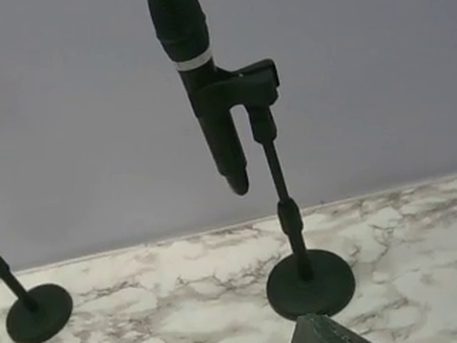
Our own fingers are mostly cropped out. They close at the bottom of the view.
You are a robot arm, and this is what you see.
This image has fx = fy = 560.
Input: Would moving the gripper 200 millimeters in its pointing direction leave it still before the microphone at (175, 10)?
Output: yes
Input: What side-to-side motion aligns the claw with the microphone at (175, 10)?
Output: Roughly 23 millimeters right.
